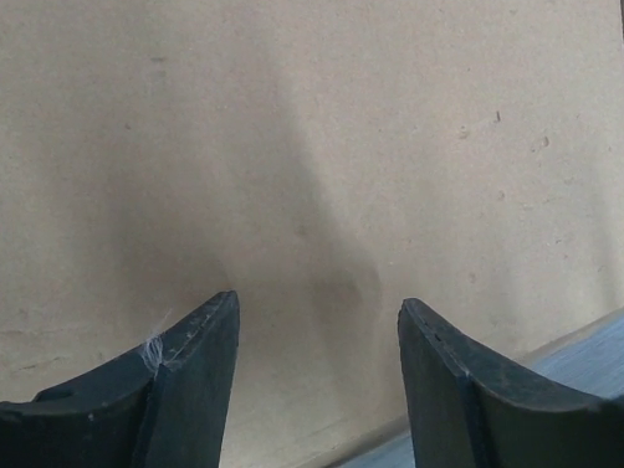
**Question:** Of the two, pixel x=533, y=224 and pixel x=281, y=440, which is closest to the camera?
**Answer:** Pixel x=281, y=440.

**Question:** Less than 3.5 inches from the camera: is that where pixel x=328, y=327 is? True or false?
**Answer:** False.

**Question:** Pixel x=296, y=34 or pixel x=377, y=380: which one is farther away from the camera?
**Answer:** Pixel x=377, y=380.

**Question:** Is pixel x=426, y=169 nearer the camera than pixel x=481, y=348, or is it the reverse?
**Answer:** Pixel x=481, y=348.

**Question:** Judging from the image, how far is pixel x=328, y=327 from pixel x=481, y=348?
**Answer:** 2.6 inches.

